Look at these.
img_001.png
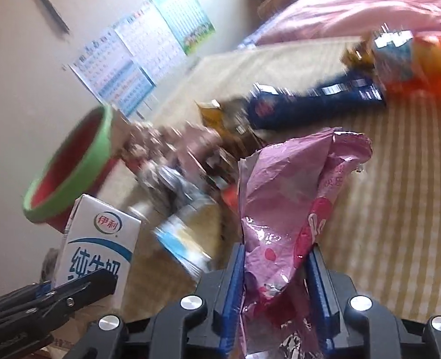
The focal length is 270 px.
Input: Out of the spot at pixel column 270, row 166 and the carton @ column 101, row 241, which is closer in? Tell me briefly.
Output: That would be the spot at pixel column 270, row 166.
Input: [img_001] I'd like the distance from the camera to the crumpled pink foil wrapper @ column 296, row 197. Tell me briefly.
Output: The depth is 12.1 cm.
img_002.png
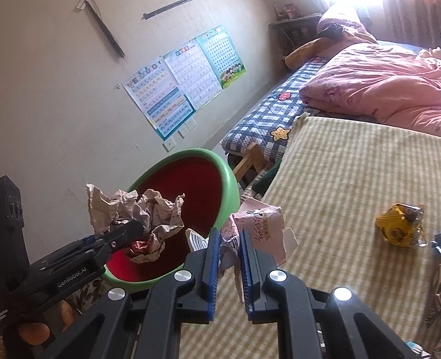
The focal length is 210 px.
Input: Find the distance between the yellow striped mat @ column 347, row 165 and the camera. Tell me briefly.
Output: It's about 25.5 cm away.
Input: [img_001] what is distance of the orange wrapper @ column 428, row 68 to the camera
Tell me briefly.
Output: Close to 16.2 cm.
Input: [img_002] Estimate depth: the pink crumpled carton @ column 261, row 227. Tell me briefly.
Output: It's about 12.6 cm away.
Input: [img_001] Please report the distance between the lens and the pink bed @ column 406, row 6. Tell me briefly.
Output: Looks like 61.9 cm.
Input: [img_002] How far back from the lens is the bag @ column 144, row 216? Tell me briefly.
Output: Estimated at 20.1 cm.
